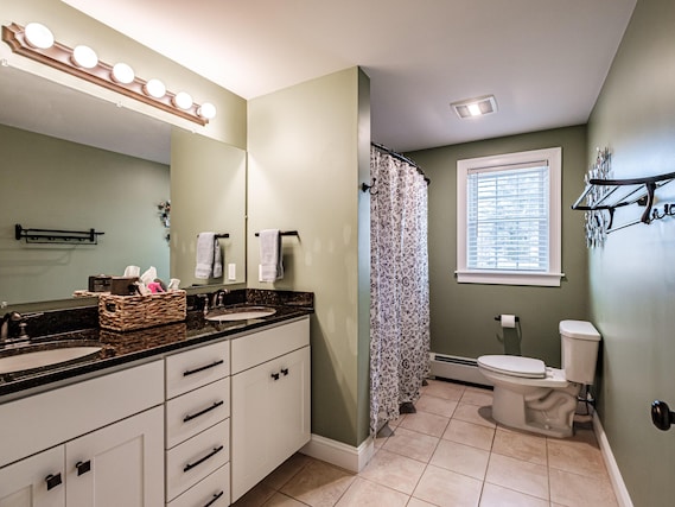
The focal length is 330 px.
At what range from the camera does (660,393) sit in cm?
112

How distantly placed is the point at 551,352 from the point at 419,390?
120 cm

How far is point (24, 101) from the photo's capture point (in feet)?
4.68

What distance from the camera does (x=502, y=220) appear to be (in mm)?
3040

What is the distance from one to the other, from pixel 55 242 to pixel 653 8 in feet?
8.54

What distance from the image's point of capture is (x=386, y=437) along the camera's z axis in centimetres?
227

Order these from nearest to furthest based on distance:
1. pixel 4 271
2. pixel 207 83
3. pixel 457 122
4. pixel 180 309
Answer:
1. pixel 4 271
2. pixel 180 309
3. pixel 207 83
4. pixel 457 122

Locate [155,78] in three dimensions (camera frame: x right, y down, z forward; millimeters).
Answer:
(-993, -959, 1858)

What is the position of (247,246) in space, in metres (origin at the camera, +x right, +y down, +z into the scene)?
(-0.63, -0.05, 2.35)

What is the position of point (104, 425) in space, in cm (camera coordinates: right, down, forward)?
(-74, 55, 108)

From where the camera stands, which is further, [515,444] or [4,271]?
[515,444]

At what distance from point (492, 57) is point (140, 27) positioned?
5.97ft

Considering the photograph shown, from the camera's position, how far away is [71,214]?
61.4 inches

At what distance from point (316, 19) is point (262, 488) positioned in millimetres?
2387

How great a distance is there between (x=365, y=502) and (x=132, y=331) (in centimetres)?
140

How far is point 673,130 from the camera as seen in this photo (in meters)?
1.03

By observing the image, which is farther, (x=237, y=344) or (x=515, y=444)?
(x=515, y=444)

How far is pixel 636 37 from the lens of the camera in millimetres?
1381

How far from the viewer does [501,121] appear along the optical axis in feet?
8.67

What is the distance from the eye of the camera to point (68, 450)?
3.30 ft

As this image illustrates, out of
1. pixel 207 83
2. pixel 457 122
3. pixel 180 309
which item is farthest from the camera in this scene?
pixel 457 122

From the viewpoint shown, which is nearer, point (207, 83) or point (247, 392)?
point (247, 392)

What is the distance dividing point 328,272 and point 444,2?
1447 millimetres
